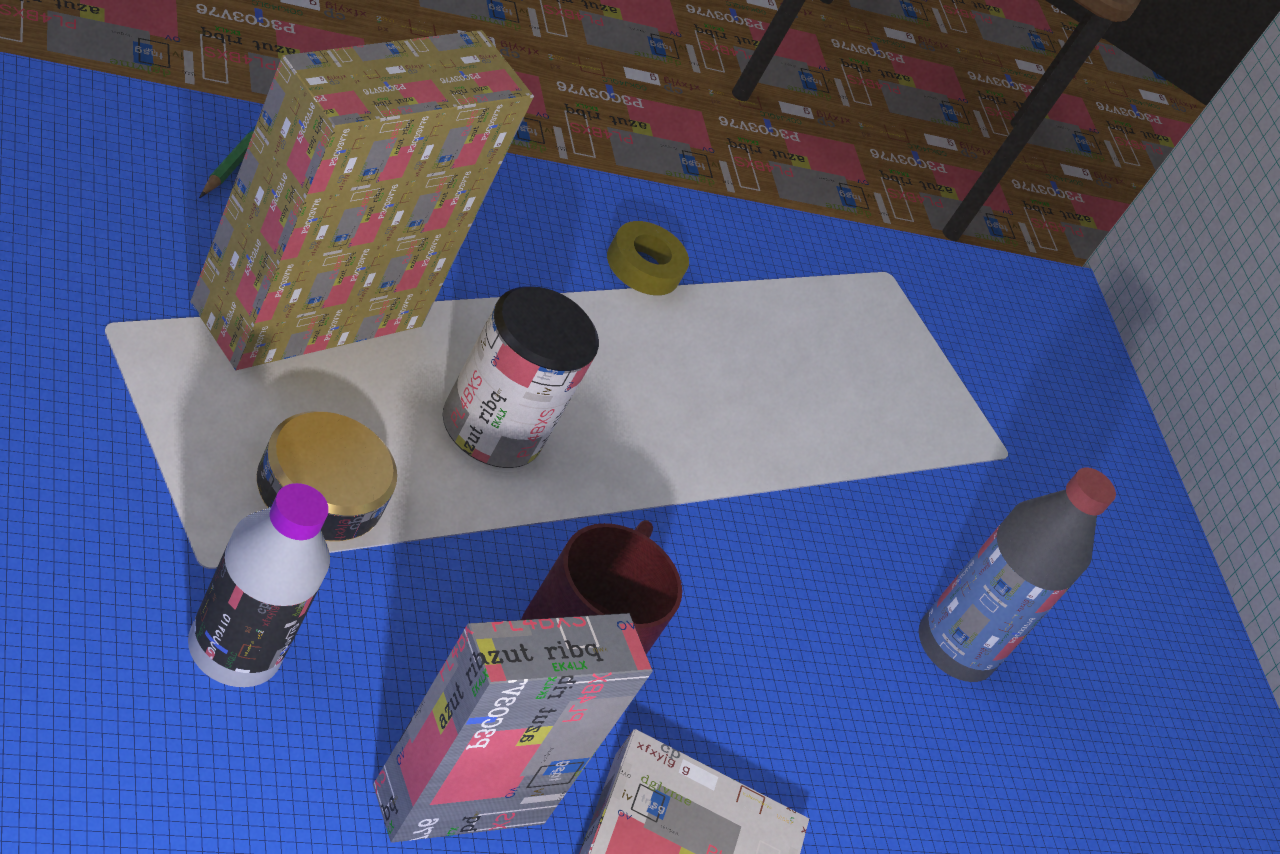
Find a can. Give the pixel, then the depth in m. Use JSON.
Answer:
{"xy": [331, 469], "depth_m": 1.339}

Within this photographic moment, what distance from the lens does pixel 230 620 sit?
120.9cm

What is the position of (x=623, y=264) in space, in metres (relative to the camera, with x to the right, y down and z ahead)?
(-0.013, -0.124, 1.624)

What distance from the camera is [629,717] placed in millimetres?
1354

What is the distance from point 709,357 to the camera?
1.61 metres

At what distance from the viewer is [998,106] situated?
3.49 metres

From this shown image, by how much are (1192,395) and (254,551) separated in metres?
0.89

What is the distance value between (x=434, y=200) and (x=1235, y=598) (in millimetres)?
728

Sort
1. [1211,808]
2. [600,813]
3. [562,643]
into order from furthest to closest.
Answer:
[1211,808] > [600,813] > [562,643]

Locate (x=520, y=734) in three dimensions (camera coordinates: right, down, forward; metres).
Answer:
(-0.066, 0.169, 1.169)

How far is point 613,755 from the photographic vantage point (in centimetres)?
132.9

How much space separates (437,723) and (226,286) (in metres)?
0.38

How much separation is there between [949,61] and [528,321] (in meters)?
2.27

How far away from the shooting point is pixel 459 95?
1.33 metres

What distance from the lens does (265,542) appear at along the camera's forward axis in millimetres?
1178

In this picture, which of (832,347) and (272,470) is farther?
(832,347)

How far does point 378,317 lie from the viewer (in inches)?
57.60

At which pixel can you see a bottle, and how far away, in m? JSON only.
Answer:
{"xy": [1015, 578], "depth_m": 1.426}

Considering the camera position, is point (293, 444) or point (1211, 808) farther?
point (1211, 808)
